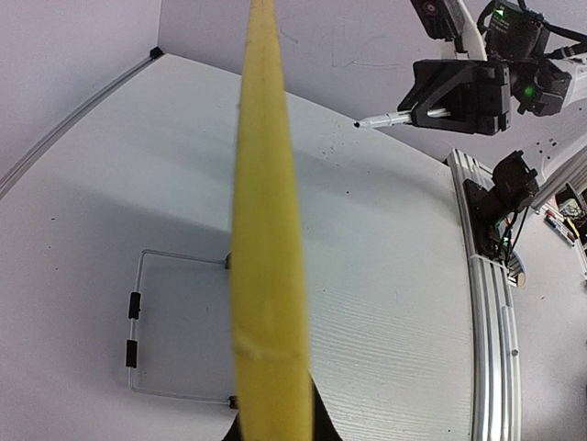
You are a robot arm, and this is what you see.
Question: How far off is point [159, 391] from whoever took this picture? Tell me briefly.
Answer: Its depth is about 0.254 m.

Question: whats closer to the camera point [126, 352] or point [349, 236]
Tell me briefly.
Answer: It looks like point [126, 352] is nearer.

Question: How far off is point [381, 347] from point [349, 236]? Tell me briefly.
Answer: Roughly 0.163 m.

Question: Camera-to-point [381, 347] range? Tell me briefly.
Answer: About 0.348 m.

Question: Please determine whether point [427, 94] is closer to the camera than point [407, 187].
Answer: yes

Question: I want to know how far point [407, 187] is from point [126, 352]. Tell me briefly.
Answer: I get 0.517 m.

